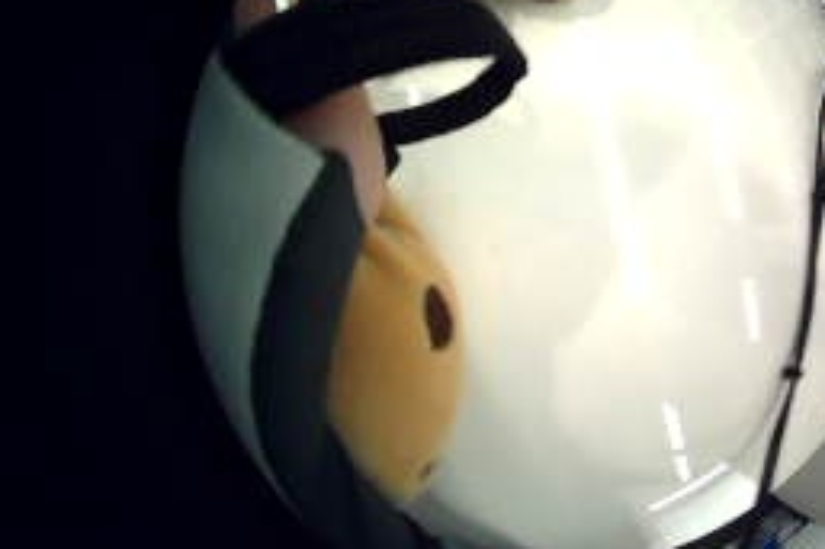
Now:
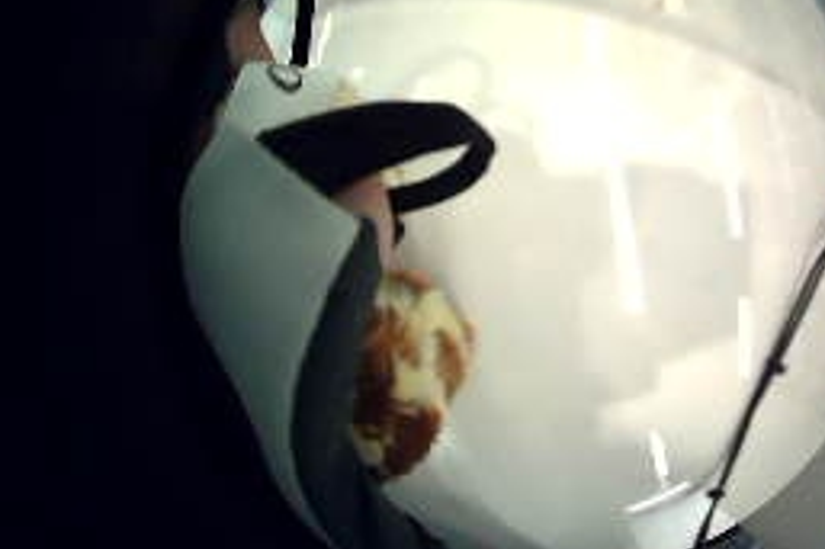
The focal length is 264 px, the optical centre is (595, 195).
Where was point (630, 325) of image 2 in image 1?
[642, 24]
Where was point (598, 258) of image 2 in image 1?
out of view
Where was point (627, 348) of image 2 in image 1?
[643, 38]
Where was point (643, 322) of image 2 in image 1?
[651, 25]
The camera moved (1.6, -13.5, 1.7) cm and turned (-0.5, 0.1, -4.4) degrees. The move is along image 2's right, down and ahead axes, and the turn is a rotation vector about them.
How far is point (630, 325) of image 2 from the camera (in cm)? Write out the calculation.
In image 1: (642, 24)
Lens distortion: too large to triangulate
Estimated depth ≈ 9.4 cm
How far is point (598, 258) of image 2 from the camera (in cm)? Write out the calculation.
In image 1: out of view, so can't triangulate
Estimated depth ≈ 9.4 cm
